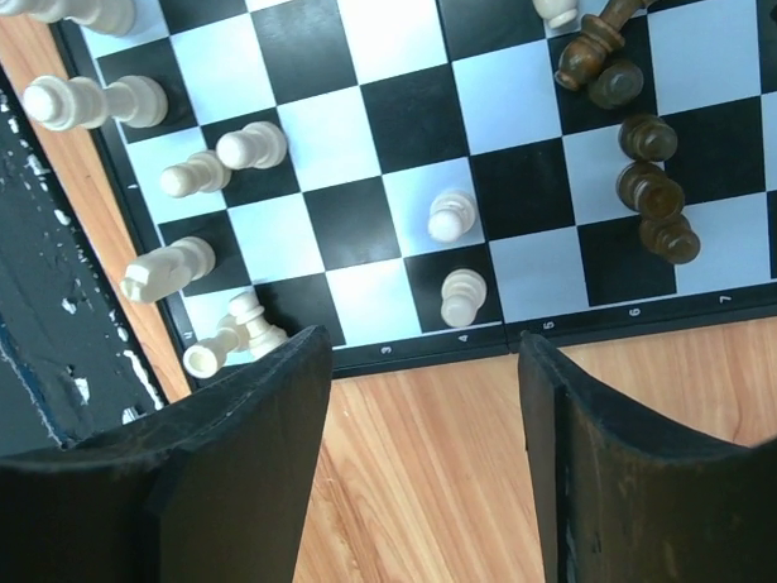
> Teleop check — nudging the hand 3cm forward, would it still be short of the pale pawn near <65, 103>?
Yes.
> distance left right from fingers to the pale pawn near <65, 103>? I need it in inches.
4.1in to the left.
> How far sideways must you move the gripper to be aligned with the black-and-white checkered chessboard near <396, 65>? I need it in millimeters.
11mm to the left.
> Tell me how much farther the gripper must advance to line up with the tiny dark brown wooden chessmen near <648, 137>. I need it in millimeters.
Approx. 50mm.
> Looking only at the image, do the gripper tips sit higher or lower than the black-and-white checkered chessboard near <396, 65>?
Lower.
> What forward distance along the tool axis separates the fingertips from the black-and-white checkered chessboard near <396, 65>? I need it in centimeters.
Approx. 9.1cm.
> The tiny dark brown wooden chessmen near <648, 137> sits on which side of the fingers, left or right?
Right.
